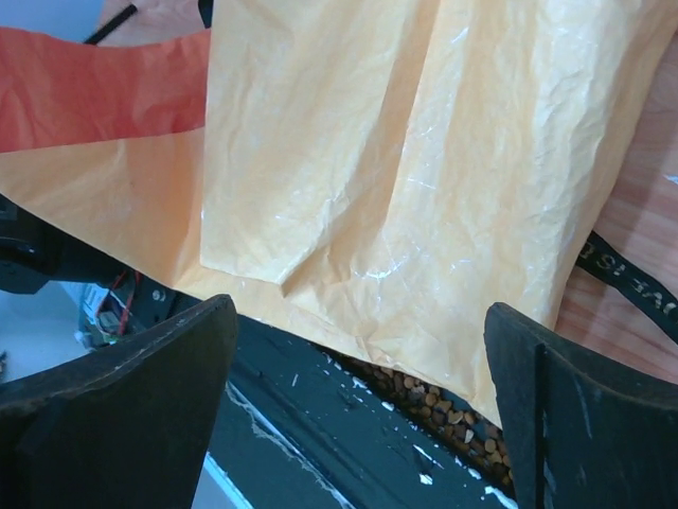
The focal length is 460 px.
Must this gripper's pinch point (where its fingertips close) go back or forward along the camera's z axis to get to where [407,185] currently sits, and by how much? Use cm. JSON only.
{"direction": "forward", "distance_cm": 7.8}

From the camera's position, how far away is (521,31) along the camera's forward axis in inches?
6.86

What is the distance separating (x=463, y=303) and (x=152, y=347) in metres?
0.14

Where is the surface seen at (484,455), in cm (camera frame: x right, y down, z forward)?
(7.7, 10.6, 23.4)

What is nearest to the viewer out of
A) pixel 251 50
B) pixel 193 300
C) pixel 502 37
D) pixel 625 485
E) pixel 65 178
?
pixel 625 485

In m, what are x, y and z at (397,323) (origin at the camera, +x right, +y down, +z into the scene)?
(0.030, 0.035, 0.229)

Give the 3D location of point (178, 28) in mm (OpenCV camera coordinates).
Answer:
(-153, -218, 448)

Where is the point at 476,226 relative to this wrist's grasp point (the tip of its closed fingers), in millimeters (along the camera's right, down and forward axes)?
(55, -30, 51)

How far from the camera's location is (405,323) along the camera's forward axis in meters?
0.23

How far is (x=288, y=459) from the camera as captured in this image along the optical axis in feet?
0.96

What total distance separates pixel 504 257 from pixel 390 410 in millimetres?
118

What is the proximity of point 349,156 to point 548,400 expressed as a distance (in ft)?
0.54

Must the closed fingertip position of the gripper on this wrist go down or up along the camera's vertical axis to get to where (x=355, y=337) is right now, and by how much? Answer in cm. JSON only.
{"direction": "down", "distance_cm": 2.9}

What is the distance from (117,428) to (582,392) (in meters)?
0.08

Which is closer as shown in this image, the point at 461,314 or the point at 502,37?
the point at 502,37

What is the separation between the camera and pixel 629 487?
2.38 inches

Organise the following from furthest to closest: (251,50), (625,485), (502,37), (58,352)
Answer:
(58,352) > (251,50) > (502,37) > (625,485)

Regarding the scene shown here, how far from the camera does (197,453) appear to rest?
0.12 m

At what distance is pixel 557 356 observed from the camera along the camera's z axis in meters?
0.09

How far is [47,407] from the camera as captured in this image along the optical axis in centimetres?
7.0

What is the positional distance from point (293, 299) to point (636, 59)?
190 mm

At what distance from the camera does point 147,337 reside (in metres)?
0.11

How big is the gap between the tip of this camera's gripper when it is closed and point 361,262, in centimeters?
9.2

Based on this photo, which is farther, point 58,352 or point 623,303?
point 58,352

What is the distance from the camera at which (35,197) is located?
26.8 cm

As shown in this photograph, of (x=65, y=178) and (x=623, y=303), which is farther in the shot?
(x=65, y=178)

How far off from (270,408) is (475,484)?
14.5cm
